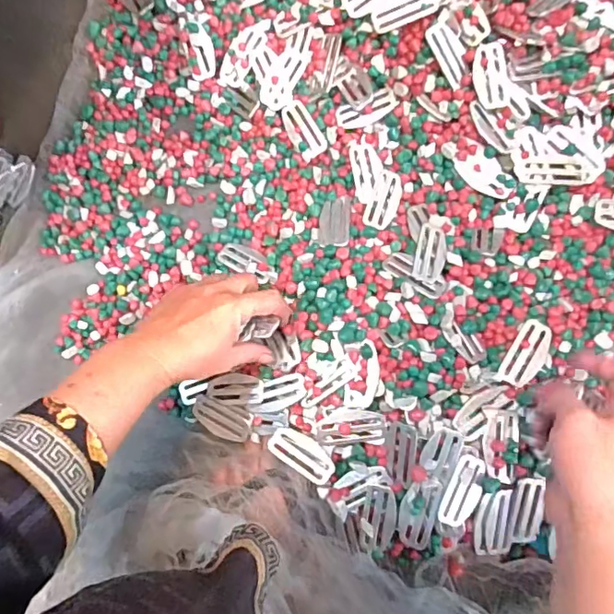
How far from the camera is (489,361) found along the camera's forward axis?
0.453 metres

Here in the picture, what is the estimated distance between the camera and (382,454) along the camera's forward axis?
453 mm

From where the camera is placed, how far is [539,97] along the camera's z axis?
1.553ft

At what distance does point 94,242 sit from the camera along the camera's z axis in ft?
1.752

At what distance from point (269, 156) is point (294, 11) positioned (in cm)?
14.1

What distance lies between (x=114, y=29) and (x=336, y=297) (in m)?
0.371

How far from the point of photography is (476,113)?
48.8cm

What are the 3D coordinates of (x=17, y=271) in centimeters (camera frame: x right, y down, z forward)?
(-29.5, -3.6, 53.2)

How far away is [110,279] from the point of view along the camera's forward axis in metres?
0.517

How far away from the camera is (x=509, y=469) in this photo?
0.432 meters

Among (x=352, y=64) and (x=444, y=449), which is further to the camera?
(x=352, y=64)

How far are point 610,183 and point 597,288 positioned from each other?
9.6cm

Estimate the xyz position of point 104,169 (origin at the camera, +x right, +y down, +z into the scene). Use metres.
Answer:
(-0.209, -0.142, 0.540)

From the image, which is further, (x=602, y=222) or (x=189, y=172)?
(x=189, y=172)

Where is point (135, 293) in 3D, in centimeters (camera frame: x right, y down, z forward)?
(-17.0, -1.3, 51.9)

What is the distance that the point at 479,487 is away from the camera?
436 mm

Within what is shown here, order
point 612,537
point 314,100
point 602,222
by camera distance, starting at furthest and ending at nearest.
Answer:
point 314,100, point 602,222, point 612,537

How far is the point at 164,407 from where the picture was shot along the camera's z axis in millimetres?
509

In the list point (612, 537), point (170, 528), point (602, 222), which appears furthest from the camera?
point (602, 222)

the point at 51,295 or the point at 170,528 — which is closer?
the point at 170,528

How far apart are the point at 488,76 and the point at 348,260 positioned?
8.32 inches

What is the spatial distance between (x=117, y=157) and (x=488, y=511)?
48.3cm

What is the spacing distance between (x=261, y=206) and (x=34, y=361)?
0.892ft
